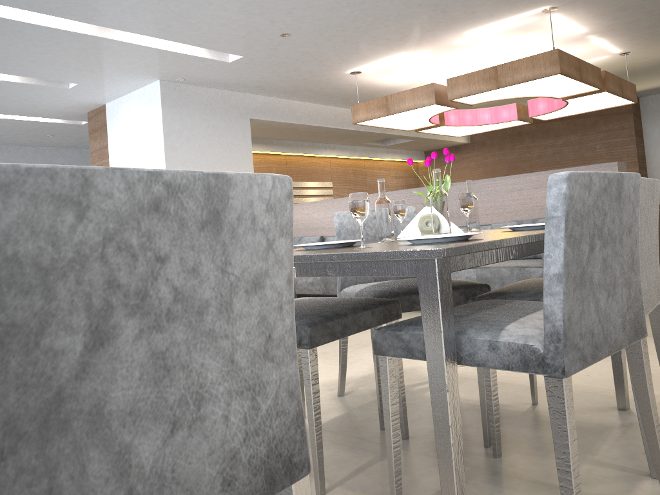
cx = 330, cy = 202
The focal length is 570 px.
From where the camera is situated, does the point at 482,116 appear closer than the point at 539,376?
No

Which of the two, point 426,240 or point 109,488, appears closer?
point 109,488

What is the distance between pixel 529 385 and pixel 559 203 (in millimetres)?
1471

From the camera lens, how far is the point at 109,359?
0.51m

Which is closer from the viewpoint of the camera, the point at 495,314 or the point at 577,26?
the point at 495,314

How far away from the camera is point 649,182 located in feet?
5.28

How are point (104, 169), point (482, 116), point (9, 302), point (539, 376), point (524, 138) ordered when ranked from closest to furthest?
point (9, 302) < point (104, 169) < point (539, 376) < point (482, 116) < point (524, 138)

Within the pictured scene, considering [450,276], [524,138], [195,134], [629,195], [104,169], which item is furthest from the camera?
[524,138]

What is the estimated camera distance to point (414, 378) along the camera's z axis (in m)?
2.53

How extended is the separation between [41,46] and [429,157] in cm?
446

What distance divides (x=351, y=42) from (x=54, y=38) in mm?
2665

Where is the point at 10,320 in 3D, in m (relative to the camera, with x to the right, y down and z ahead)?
(-0.25, 0.09, 0.44)

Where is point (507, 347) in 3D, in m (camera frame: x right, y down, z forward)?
(0.35, 0.28, 1.12)

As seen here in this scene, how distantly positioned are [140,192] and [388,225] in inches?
50.7

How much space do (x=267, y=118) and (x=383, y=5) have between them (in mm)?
3057

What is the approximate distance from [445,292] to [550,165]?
995cm

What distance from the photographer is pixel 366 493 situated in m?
1.48

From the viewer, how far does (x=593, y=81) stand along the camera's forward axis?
224 inches

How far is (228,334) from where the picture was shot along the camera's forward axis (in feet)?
2.05

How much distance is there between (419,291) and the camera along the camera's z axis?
116 centimetres

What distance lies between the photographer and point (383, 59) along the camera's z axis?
626cm

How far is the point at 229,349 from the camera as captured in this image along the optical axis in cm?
62

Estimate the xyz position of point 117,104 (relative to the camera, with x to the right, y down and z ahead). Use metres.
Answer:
(-2.60, -1.20, 6.98)
